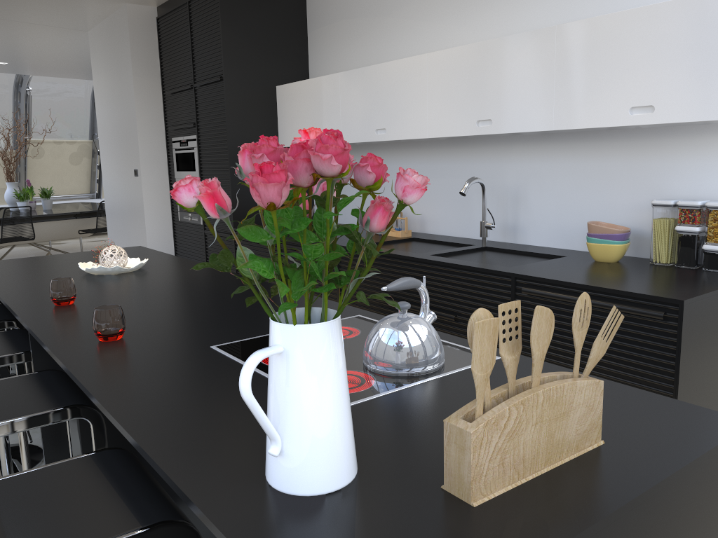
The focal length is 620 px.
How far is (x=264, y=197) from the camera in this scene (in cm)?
83

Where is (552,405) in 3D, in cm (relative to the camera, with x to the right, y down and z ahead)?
(34, 24, 108)

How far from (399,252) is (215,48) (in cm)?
266

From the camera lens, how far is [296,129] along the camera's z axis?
202 inches

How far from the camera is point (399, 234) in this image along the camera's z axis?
4339 mm

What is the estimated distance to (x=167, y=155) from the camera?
6.24 metres

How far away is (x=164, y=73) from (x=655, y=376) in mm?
5262

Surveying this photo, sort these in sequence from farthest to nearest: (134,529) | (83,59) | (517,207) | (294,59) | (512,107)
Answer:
(83,59) > (294,59) > (517,207) > (512,107) > (134,529)

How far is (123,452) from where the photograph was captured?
1.47 metres

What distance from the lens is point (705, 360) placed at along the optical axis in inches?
96.8

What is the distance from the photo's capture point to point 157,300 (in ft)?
8.26

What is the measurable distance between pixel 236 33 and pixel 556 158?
2873 mm

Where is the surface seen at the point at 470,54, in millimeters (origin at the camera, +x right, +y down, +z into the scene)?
(637, -1228, 3565)

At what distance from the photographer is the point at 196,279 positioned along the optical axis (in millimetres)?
2968

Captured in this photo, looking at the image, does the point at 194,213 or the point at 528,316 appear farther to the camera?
the point at 194,213

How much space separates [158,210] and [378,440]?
5521 mm

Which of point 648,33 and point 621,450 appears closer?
point 621,450

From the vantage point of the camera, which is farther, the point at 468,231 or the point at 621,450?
the point at 468,231

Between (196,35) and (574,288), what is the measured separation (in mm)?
4117

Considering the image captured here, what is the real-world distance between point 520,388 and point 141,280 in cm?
230

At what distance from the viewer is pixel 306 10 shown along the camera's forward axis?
540cm

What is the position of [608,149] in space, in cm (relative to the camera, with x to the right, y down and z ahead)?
(134, -64, 333)

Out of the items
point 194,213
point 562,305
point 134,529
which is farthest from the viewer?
point 194,213
